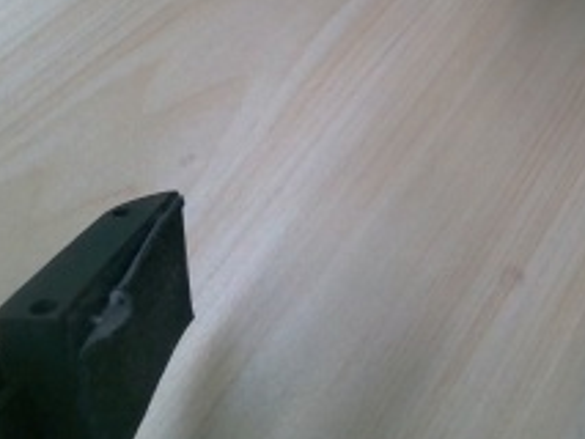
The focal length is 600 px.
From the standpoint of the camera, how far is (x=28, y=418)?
68mm

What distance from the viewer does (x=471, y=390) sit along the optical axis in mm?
135

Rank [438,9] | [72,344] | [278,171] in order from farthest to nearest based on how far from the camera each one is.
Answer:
[438,9], [278,171], [72,344]

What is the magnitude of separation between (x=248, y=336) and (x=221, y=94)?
0.215 ft

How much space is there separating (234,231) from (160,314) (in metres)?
0.060

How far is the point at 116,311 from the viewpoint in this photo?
7.5 centimetres

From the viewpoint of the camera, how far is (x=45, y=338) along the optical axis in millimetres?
66

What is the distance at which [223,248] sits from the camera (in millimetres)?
146

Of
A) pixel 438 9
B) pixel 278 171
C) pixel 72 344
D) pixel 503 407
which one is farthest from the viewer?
pixel 438 9

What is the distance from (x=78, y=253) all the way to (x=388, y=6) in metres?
0.131

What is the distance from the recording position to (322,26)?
172mm

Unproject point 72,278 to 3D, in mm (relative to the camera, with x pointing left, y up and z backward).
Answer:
(26, -7, -74)

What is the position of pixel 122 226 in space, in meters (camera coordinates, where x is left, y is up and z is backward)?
(0.024, -0.001, -0.087)

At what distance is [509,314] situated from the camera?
0.462ft

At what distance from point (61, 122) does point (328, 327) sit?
0.283 ft

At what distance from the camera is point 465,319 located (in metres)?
0.140

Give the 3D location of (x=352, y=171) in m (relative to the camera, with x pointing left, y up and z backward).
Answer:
(-0.016, 0.013, -0.155)

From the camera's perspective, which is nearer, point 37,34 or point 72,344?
point 72,344

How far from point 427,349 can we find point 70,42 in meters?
0.125

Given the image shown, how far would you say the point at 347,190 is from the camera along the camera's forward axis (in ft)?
0.500

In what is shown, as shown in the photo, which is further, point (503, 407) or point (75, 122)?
point (75, 122)

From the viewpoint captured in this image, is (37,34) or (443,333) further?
(37,34)

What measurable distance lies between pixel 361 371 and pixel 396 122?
6.7 cm
